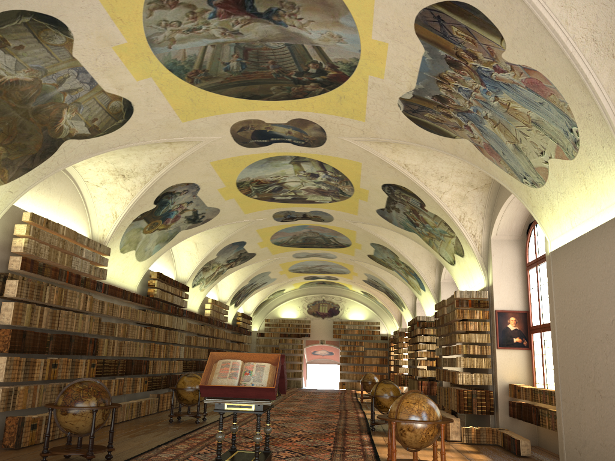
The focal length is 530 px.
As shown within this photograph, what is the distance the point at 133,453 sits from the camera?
10381mm

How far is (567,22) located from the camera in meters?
6.63

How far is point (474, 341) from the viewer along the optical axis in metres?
13.8

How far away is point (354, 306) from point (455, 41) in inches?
1287

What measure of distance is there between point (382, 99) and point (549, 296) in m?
5.04

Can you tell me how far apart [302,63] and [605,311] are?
6750mm

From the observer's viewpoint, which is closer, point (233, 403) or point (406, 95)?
point (233, 403)

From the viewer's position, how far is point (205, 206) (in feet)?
58.9

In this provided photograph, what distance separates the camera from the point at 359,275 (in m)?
32.5

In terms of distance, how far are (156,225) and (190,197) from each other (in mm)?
1511

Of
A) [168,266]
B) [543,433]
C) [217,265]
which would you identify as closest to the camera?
[543,433]

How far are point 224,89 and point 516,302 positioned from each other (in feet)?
29.9

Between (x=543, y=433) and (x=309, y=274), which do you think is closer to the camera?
(x=543, y=433)

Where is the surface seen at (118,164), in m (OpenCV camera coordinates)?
(-4.99, -2.01, 14.03)

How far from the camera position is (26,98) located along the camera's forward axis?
9489 mm

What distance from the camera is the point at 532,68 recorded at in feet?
24.7

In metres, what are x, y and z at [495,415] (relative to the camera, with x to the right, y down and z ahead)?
(4.82, 4.47, 13.67)

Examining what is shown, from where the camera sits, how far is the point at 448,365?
15517mm

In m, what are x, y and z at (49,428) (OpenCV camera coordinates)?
(-4.40, 3.19, 9.08)

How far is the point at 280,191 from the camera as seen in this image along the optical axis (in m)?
18.1

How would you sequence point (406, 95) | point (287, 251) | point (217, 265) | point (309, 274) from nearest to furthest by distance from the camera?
point (406, 95), point (217, 265), point (287, 251), point (309, 274)

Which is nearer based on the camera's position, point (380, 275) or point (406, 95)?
point (406, 95)

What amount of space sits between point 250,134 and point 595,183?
827 centimetres
